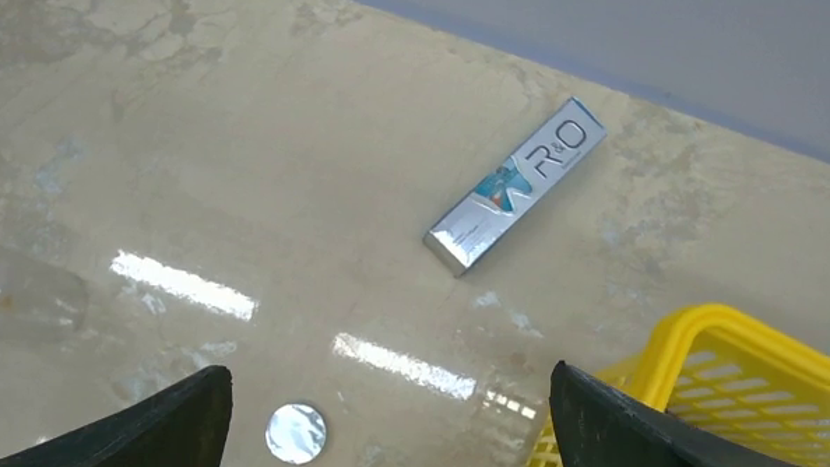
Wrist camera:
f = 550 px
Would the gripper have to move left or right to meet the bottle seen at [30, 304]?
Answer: left
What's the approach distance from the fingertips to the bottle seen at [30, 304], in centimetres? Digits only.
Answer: 21.8
